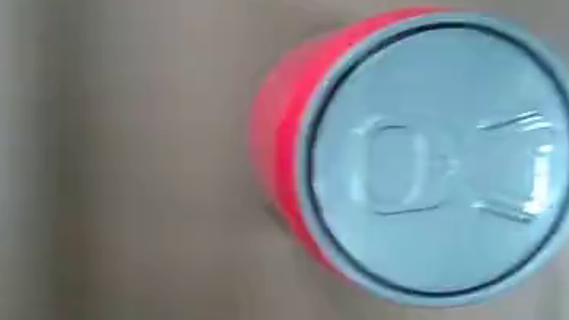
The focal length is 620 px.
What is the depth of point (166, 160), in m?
0.548
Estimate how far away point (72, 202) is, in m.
0.552
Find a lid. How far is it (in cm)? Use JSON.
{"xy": [443, 171], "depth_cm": 34.4}
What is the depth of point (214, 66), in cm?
53.7
